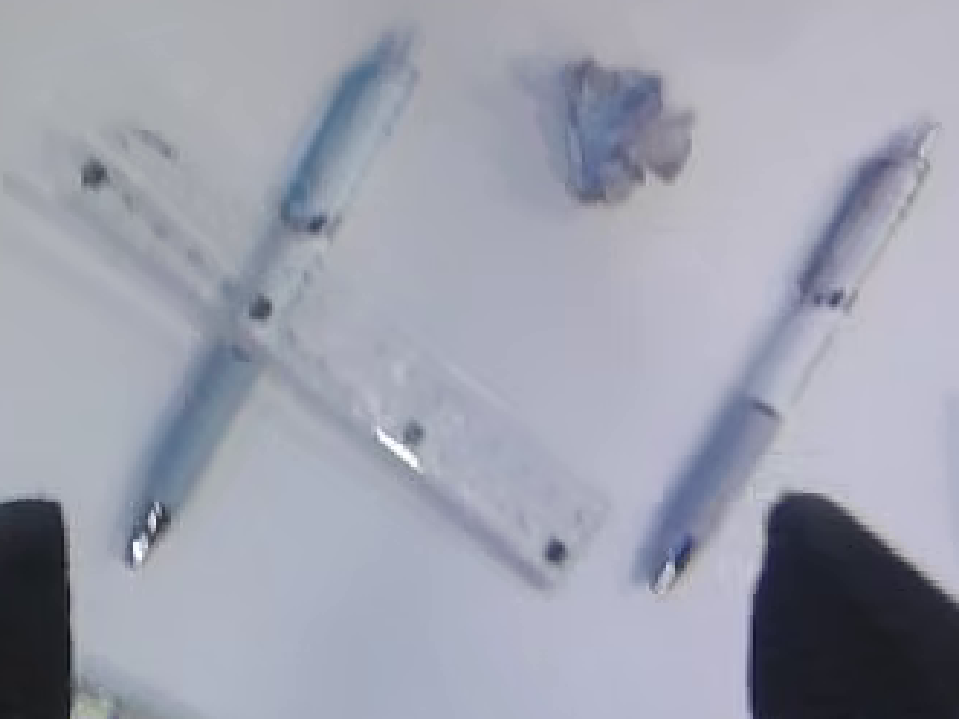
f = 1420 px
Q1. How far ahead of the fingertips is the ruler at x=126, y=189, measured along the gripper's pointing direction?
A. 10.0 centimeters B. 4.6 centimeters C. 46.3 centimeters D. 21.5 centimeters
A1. D.

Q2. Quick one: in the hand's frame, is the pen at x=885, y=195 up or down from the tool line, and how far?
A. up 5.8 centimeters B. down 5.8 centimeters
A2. B.

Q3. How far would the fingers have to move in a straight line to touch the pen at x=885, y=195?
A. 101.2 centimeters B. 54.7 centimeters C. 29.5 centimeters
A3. C.

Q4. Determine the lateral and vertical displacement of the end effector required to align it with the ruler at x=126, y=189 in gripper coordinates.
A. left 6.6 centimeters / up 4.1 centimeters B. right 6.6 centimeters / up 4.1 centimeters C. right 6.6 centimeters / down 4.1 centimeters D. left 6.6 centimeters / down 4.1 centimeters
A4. D.

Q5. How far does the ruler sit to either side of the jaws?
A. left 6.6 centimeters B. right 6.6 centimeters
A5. A.

